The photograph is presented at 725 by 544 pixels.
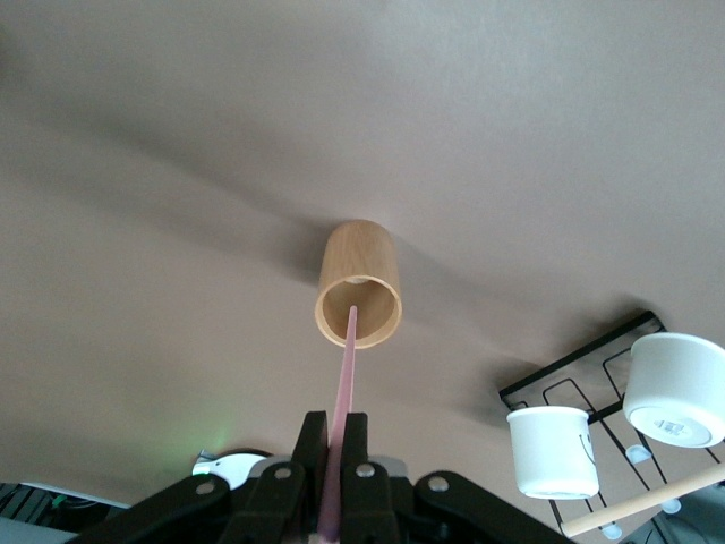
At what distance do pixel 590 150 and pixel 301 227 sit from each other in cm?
31.5

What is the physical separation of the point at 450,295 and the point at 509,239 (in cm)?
9.7

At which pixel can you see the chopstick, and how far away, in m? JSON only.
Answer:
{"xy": [343, 397], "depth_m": 0.203}

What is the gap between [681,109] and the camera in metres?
0.425

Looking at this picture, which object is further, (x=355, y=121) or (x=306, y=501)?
(x=355, y=121)

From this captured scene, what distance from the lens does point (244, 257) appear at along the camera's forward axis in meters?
0.515

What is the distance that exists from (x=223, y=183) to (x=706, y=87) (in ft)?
1.597

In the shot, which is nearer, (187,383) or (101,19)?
(101,19)

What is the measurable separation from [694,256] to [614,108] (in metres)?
0.215

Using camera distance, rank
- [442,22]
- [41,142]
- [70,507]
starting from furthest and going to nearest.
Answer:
[70,507] > [41,142] > [442,22]

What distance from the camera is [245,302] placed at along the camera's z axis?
1.794 feet

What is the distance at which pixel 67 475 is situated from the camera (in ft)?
2.396

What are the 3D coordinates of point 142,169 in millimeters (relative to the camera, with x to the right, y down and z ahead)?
(-237, -111, 463)

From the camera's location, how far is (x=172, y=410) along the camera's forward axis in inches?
25.48

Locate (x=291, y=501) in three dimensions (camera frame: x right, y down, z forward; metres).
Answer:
(-0.017, 0.054, 0.103)

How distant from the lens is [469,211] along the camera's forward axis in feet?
1.582

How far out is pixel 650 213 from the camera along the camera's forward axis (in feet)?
1.574

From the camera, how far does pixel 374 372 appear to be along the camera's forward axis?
1.977ft
